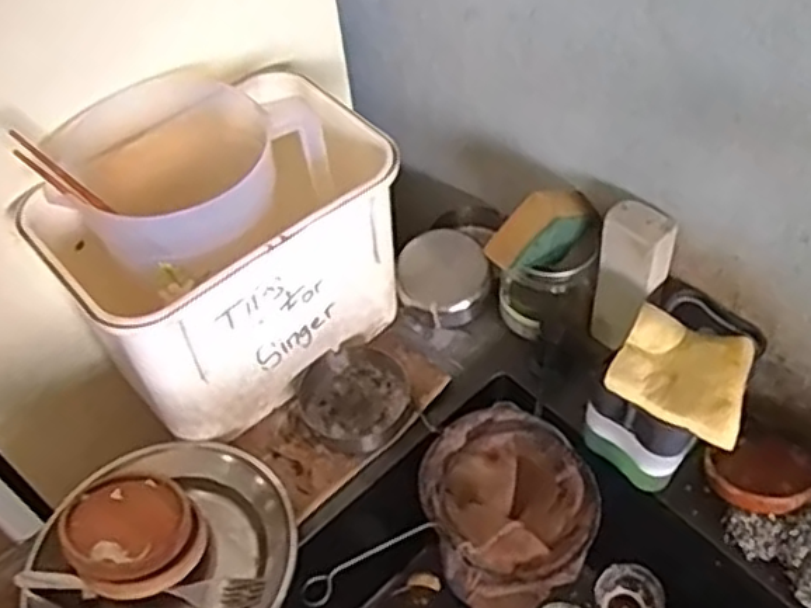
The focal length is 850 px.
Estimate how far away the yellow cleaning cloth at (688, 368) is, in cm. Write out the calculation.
Edges: (605, 371), (740, 420)
Real size: about 11.4 cm
Size in the image = sqrt((740 - 605)^2 + (420 - 371)^2) = 144 px
Depth = focal length * real size / size in the image = 850 * 11.4 / 144 = 67.3 cm
